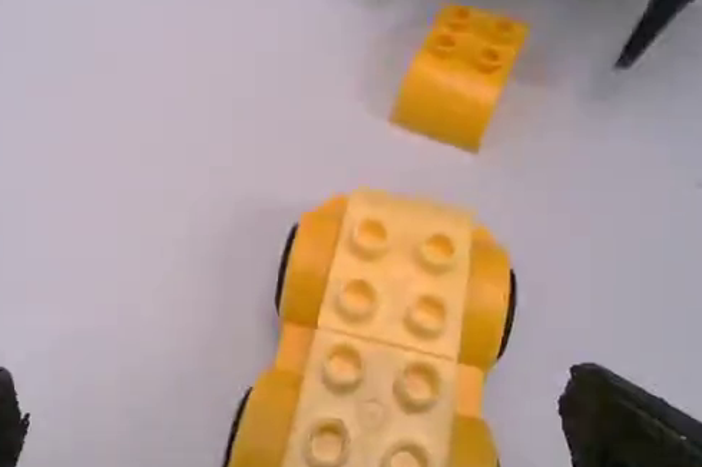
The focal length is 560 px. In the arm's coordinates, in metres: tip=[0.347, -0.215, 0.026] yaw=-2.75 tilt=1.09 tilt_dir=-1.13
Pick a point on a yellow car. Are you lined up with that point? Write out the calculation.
Yellow car: pixel (378, 374)
Where the gripper would land if it went straight down: (305, 432)
Offset right in the picture ≈ 0.017 m
Offset up in the picture ≈ 0.012 m
Picture right, in the arm's axes = (cos(yaw), sin(yaw)) = (cos(-2.75), sin(-2.75)) = (-0.924, -0.382)
Picture up, in the arm's axes = (-sin(yaw), cos(yaw)) = (0.382, -0.924)
Move = offset right * picture right + offset up * picture up = 0.017 * (-0.924, -0.382) + 0.012 * (0.382, -0.924) = (-0.011, -0.018) m
Target = tip + move = (0.347, -0.215) + (-0.011, -0.018) = (0.336, -0.233) m
Length of the move = sqrt((-0.011)^2 + (-0.018)^2) = 0.021 m
Lined up (within 0.02 m)? 0.021 >= 0.02, so no
